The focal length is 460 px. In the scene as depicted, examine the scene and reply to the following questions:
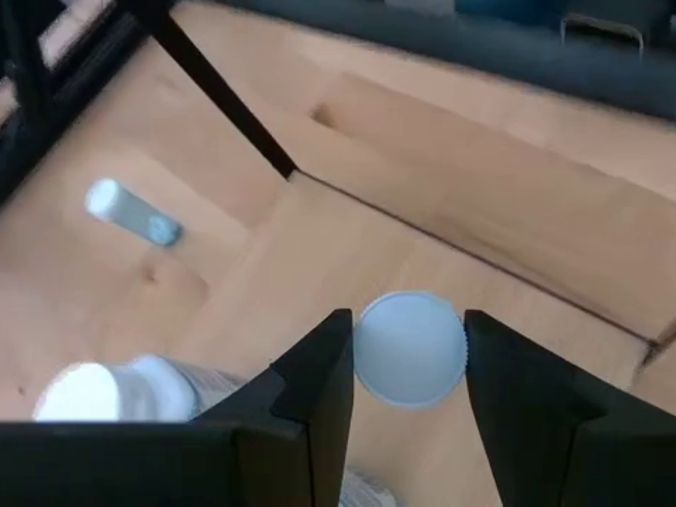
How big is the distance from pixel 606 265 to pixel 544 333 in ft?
0.240

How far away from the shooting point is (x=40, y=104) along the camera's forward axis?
458mm

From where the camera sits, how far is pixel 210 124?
391mm

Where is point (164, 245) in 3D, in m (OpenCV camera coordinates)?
(-0.131, -0.006, 0.351)

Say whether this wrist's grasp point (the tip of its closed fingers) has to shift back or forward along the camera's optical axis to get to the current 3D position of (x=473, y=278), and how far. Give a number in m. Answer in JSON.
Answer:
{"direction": "forward", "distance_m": 0.093}

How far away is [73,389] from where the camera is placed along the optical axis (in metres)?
0.158

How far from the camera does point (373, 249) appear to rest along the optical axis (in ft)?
0.750

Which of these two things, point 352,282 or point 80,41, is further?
point 80,41

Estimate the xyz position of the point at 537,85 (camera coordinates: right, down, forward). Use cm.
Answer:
(3.4, -2.9, 7.5)

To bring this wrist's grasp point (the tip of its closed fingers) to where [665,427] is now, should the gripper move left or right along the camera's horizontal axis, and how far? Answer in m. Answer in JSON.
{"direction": "right", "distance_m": 0.024}

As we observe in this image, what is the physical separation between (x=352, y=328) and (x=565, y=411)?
0.048m

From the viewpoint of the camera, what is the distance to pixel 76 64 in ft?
1.605

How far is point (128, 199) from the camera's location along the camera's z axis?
0.312m

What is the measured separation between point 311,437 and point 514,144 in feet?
0.827

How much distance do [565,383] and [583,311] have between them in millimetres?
128

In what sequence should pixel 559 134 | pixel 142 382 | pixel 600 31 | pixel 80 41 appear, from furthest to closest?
pixel 80 41 → pixel 559 134 → pixel 600 31 → pixel 142 382

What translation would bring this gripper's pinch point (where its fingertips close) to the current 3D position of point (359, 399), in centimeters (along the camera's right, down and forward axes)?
(-0.7, 4.5, 9.3)

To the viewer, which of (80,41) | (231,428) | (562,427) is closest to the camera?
(231,428)

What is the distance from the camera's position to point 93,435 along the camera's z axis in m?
0.036

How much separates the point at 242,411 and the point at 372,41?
0.075 meters

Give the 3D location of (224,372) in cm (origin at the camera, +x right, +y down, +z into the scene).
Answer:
(-5.6, 5.9, 23.0)

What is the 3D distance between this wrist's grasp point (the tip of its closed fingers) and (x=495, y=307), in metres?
0.099

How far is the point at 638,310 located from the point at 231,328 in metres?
0.204

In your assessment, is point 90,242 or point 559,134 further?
point 90,242

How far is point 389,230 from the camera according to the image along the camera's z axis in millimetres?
229

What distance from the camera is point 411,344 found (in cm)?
9.9

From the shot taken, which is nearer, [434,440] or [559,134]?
[434,440]
